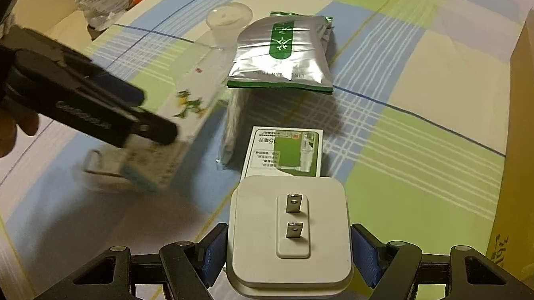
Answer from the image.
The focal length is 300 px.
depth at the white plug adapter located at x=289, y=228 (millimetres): 118
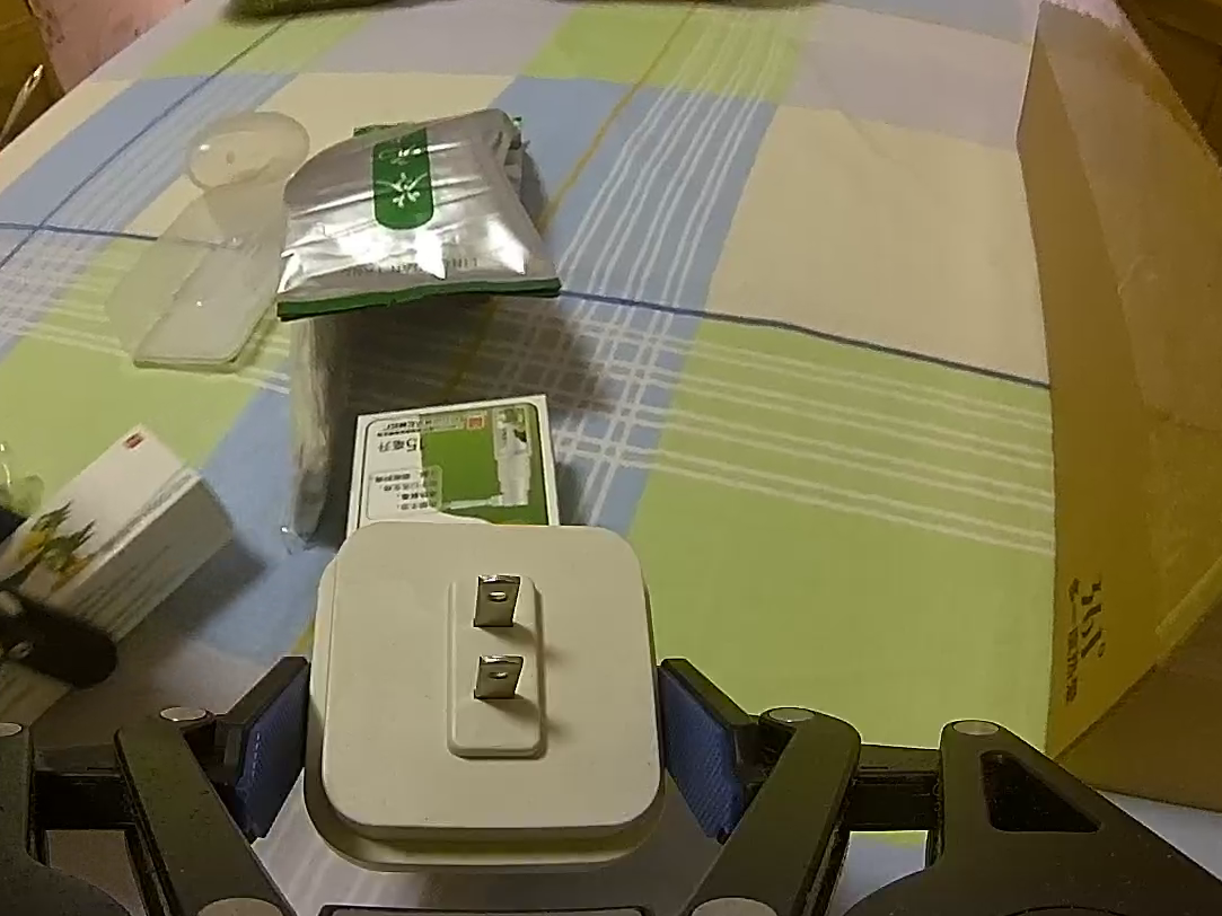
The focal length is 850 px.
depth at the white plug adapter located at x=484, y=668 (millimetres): 117
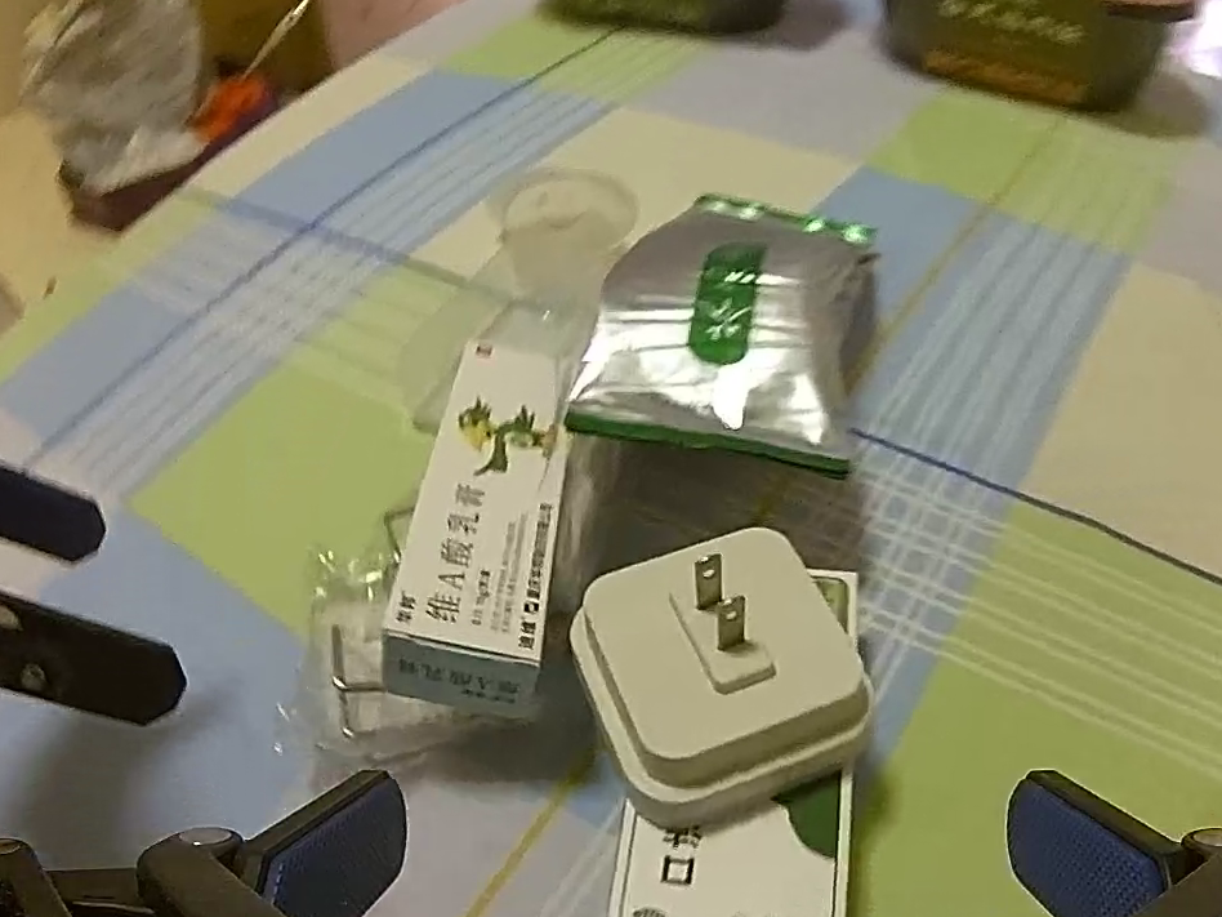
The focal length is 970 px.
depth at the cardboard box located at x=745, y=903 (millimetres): 212
